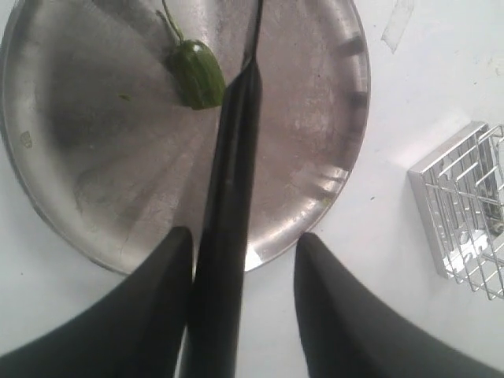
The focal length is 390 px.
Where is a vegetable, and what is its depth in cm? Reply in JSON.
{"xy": [191, 62], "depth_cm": 25.7}
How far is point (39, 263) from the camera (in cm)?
26.1
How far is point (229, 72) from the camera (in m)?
0.285
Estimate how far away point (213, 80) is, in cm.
26.5
